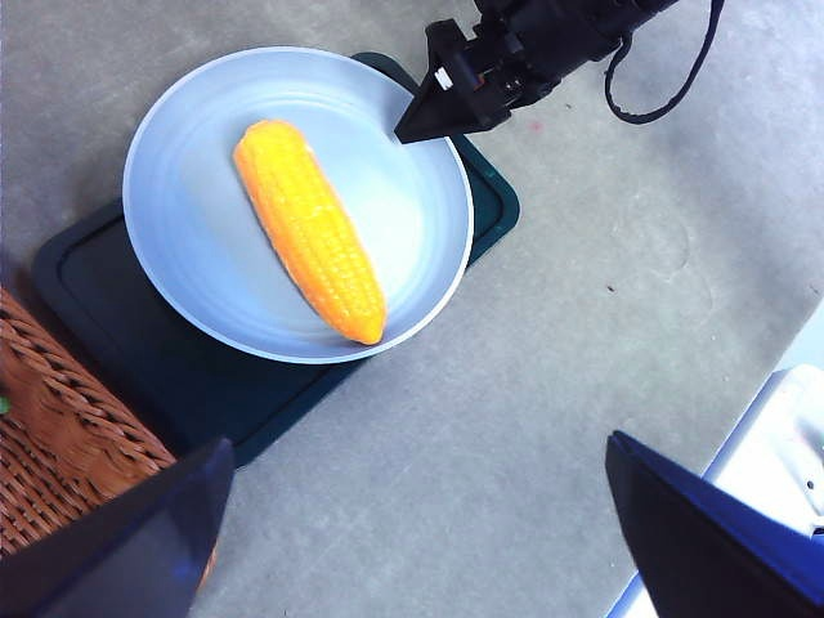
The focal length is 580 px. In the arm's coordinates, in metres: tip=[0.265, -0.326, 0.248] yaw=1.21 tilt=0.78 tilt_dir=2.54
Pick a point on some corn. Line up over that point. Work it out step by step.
Corn: at (310, 228)
Where the gripper would land: (333, 515)
Gap right in the image ≈ -0.025 m
Gap up in the image ≈ 0.146 m
Image right, in the arm's axes = (cos(yaw), sin(yaw)) = (cos(1.21), sin(1.21)) = (0.353, 0.936)
Image up, in the arm's axes = (-sin(yaw), cos(yaw)) = (-0.936, 0.353)
Move = gap right × image right + gap up × image up = -0.025 × (0.353, 0.936) + 0.146 × (-0.936, 0.353) = (-0.145, 0.028) m
Target = tip + move = (0.265, -0.326) + (-0.145, 0.028) = (0.120, -0.298) m
Length of the move = √((-0.145)² + 0.028²) = 0.148 m
Lined up before the move (within 0.02 m)? 0.148 ≥ 0.02, so no
